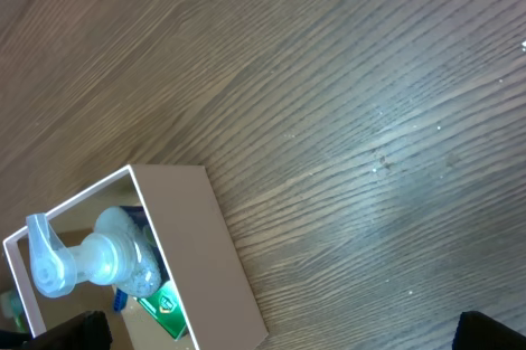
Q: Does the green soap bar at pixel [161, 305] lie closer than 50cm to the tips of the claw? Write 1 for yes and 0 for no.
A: 1
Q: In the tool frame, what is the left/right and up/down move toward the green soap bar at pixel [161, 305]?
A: left: 12.1cm; down: 18.5cm
